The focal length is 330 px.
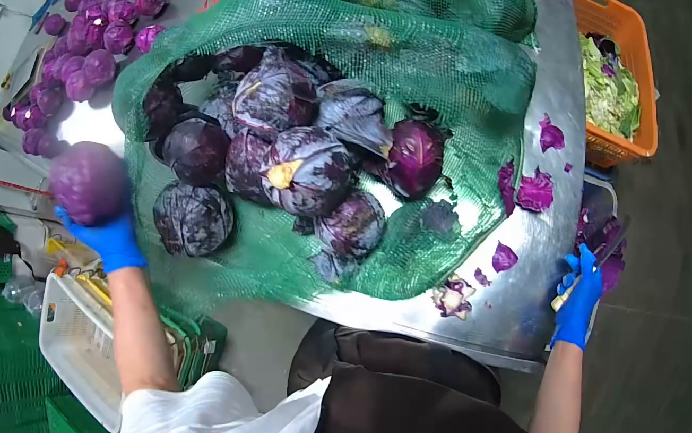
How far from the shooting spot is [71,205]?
322 millimetres

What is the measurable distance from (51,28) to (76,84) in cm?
92.2

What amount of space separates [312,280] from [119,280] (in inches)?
12.03

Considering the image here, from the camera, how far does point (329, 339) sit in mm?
475

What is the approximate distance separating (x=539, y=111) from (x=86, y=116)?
53.68 inches

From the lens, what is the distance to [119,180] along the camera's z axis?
0.396m

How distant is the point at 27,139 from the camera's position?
0.767 m

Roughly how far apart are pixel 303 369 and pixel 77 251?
1.894 meters

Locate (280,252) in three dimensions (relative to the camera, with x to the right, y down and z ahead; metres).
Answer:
(-0.112, 0.064, 0.557)

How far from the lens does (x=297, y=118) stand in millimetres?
457

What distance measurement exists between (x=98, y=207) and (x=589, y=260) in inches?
29.50

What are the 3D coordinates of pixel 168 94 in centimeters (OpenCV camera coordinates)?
(-30.3, -20.7, 47.5)

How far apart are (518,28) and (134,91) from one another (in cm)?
73.4

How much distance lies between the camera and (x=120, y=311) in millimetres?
350

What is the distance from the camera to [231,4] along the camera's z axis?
1.374 ft

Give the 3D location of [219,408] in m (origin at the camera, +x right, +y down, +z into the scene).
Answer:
(-0.106, 0.177, 0.242)

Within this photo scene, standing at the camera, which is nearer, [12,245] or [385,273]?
[385,273]

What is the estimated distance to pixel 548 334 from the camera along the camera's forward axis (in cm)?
49.8

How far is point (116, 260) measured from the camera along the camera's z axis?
0.398 metres
